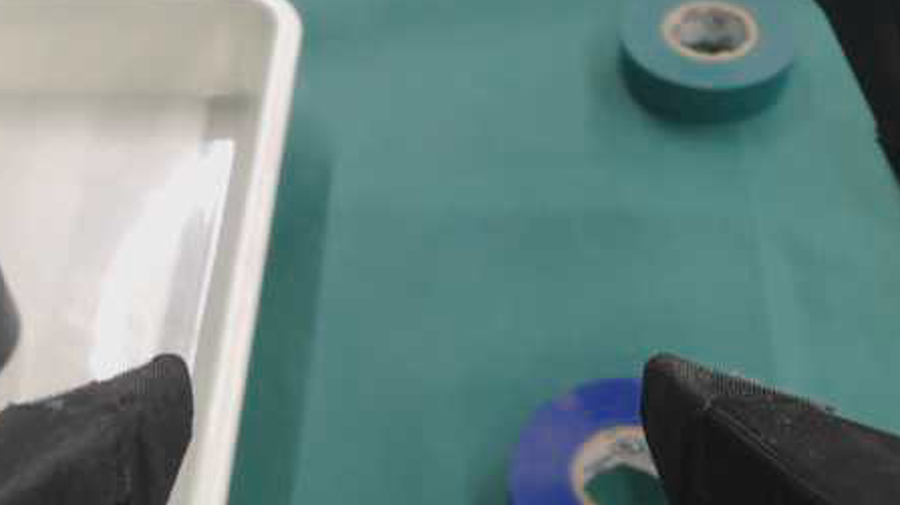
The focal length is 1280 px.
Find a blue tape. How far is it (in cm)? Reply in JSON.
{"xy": [685, 85], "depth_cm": 50.2}
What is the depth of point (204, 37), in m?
0.52
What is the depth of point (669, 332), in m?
0.45
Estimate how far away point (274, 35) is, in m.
0.50
